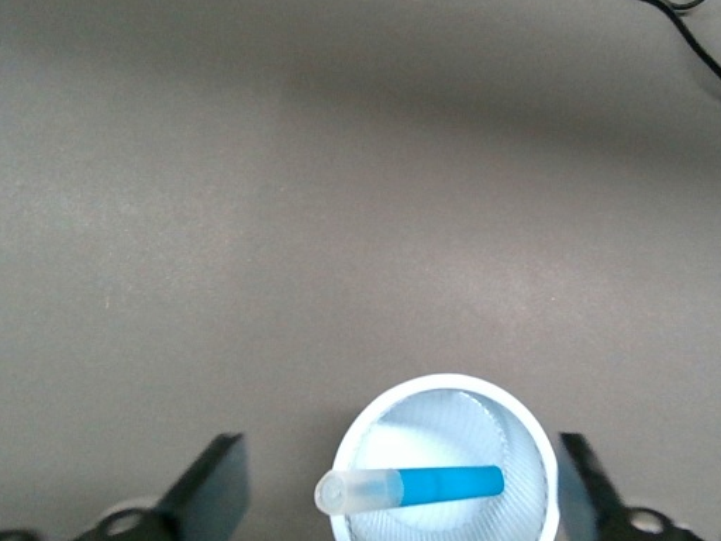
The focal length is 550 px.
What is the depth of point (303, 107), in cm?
34.6
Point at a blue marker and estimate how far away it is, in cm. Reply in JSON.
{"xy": [345, 492], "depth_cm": 19.3}
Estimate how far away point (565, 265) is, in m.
0.334
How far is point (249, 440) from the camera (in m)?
0.299
